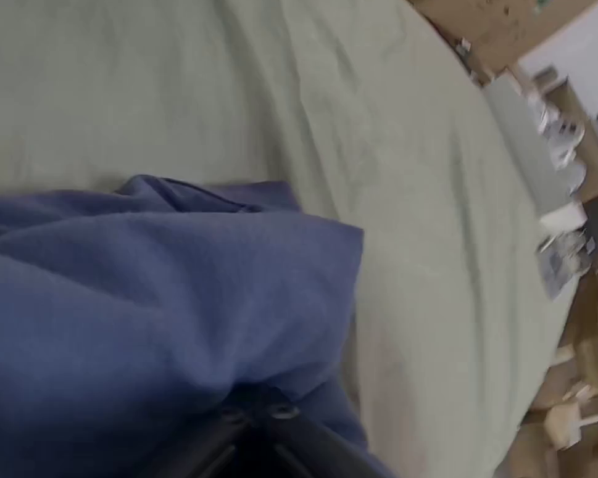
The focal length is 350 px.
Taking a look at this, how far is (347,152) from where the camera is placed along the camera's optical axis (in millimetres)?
193

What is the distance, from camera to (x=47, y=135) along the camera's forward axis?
0.314ft

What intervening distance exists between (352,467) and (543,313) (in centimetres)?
42.5

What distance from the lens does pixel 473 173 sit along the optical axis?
1.087 feet

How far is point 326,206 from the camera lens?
0.545ft

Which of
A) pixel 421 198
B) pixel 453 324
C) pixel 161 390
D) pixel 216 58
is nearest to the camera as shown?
pixel 161 390

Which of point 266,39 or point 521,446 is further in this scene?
point 521,446

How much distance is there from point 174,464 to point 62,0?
0.629ft

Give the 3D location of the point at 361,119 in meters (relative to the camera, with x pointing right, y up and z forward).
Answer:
(0.042, 0.077, 0.218)

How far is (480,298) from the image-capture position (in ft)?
0.799

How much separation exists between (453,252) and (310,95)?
0.143 meters

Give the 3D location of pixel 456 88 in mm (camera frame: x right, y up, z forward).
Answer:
(227, 210, 440)

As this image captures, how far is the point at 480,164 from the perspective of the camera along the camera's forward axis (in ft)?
1.186

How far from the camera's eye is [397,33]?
37.4 centimetres

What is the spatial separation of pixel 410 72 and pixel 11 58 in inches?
13.47

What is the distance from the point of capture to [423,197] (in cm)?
23.4

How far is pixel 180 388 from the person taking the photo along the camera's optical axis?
91 mm

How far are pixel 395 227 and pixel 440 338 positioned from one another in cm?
7.1

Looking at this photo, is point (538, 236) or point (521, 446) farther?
point (521, 446)

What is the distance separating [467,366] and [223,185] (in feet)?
0.618

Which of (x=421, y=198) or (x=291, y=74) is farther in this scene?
(x=421, y=198)

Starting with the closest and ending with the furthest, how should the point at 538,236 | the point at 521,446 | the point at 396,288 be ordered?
1. the point at 396,288
2. the point at 538,236
3. the point at 521,446

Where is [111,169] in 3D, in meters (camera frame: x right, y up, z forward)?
(-0.064, 0.025, 0.108)
